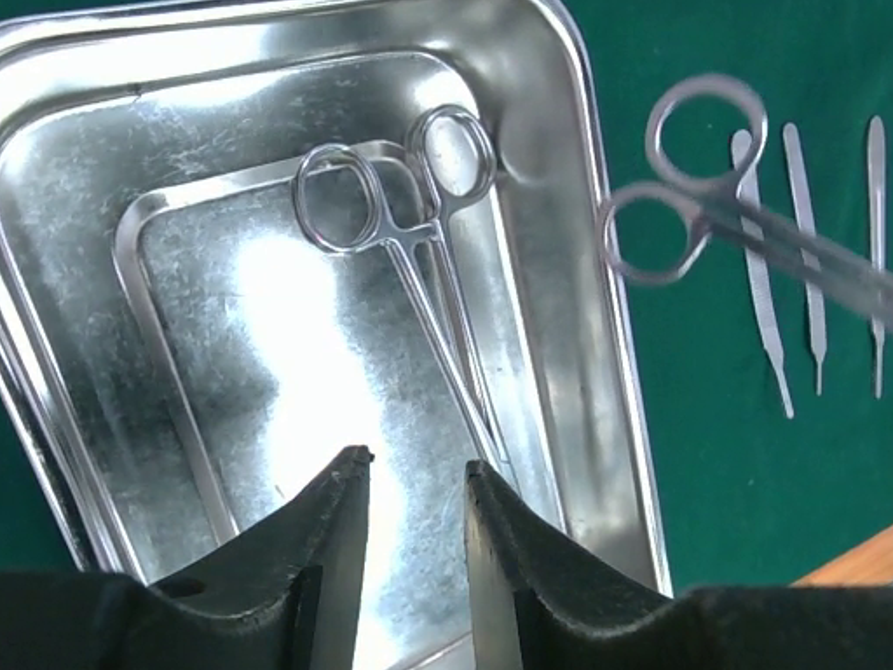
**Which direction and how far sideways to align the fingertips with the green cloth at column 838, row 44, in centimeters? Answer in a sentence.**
Compared with the fingertips, the green cloth at column 838, row 44 sits off to the side by 17.8 cm to the right.

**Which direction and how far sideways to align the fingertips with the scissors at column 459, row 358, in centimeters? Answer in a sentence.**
Compared with the fingertips, the scissors at column 459, row 358 sits off to the side by 1.3 cm to the right.

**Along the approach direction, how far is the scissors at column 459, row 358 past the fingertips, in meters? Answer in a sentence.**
The approach-axis offset between the TCP and the scissors at column 459, row 358 is 0.073 m.

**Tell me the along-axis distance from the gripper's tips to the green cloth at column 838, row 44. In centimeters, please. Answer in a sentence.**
Moving straight along its axis, the tool tip reaches the level of the green cloth at column 838, row 44 after 22.2 cm.

